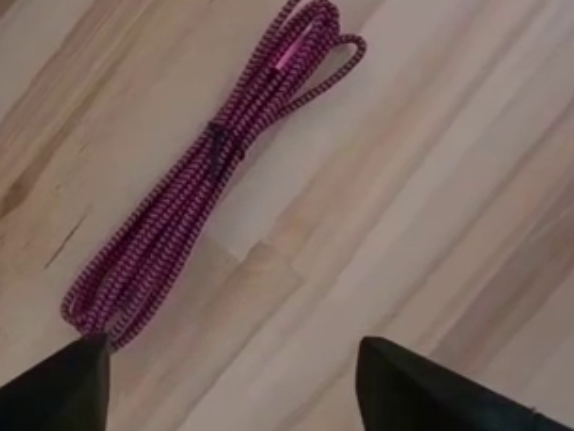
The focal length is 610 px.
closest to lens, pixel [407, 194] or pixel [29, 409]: pixel [29, 409]
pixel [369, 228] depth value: 27.3 centimetres
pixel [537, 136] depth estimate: 29.2 centimetres
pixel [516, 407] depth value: 8.1 centimetres
